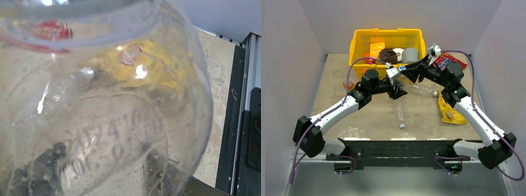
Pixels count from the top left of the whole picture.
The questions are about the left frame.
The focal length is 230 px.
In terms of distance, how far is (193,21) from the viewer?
0.675 meters

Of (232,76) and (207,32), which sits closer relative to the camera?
(232,76)

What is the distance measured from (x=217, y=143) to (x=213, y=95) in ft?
0.382

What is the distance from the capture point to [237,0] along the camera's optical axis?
59.8 centimetres

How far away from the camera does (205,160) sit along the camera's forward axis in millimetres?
431

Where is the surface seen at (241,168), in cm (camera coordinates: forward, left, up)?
(43.2, -20.7, -13.2)

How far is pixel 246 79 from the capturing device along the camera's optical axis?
566 millimetres

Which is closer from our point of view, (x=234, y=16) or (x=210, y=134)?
(x=210, y=134)

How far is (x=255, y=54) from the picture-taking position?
2.031ft

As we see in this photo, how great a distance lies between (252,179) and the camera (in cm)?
42.4

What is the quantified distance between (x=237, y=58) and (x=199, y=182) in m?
0.596

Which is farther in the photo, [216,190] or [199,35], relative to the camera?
[199,35]

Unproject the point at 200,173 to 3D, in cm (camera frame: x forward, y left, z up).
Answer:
(41.6, -12.6, -13.7)

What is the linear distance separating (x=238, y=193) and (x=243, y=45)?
420mm

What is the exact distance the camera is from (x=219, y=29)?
0.670m

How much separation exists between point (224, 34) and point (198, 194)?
26.98 inches

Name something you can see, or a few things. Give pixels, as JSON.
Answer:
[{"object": "clear bottle", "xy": [95, 137]}]

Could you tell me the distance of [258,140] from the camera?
0.467 m
